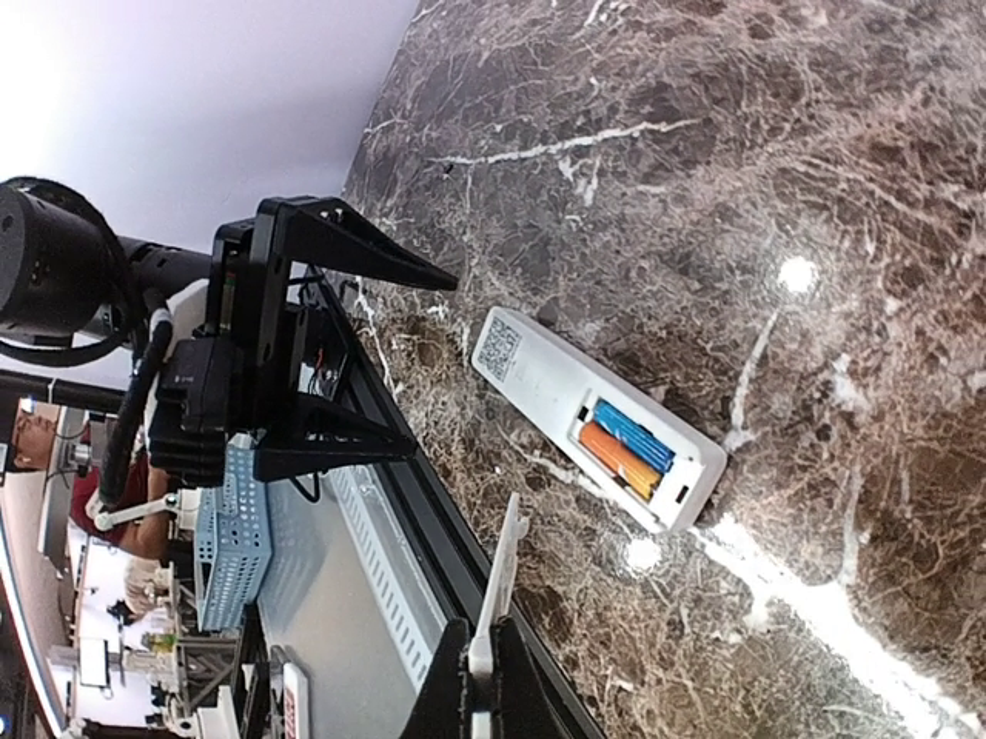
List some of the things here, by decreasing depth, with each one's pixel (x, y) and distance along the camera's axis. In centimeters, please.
orange battery: [613, 454]; 19.2 cm
blue battery: [637, 439]; 18.5 cm
white remote control: [660, 468]; 17.4 cm

